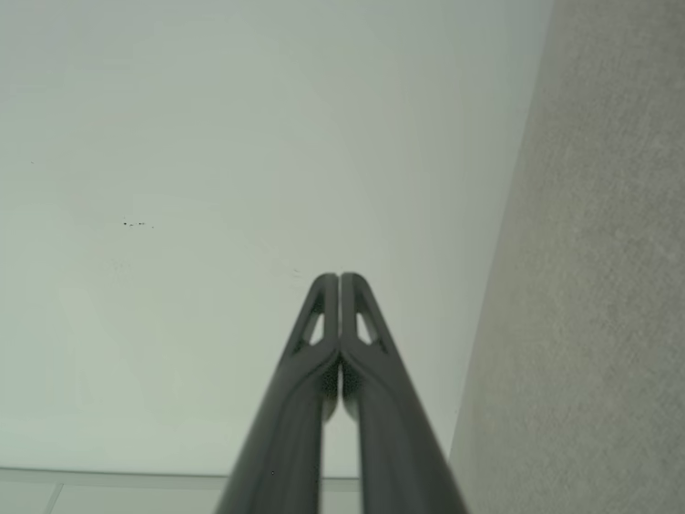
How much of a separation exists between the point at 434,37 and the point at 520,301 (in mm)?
340

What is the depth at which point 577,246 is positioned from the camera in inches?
9.84

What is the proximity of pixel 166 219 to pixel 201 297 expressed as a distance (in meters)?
0.134

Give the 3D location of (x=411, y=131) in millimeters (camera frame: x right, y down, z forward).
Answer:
(85, -157, 556)

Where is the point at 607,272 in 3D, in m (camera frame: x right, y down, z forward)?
(0.133, 0.007, 0.223)

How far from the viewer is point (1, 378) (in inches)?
29.09

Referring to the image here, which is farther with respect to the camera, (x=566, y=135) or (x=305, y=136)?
(x=305, y=136)

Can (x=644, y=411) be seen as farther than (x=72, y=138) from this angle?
No

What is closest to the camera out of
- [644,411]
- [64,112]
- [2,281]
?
[644,411]

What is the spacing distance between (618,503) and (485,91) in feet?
1.504

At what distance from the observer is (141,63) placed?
0.514 metres

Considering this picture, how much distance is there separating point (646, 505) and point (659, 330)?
8.0 centimetres

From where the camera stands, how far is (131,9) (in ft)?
1.610

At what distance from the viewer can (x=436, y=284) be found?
65.6cm

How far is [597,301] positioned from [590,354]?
29 mm

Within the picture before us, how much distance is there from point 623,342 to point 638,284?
1.16 inches

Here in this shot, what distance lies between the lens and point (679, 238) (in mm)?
177

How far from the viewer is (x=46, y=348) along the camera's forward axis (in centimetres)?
71.1

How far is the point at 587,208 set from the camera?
242 mm

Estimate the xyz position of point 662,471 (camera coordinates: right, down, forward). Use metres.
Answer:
(0.136, 0.091, 0.184)

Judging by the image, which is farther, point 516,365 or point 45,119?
point 45,119

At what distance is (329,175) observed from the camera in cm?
58.0

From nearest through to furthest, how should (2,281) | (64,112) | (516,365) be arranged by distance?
(516,365)
(64,112)
(2,281)
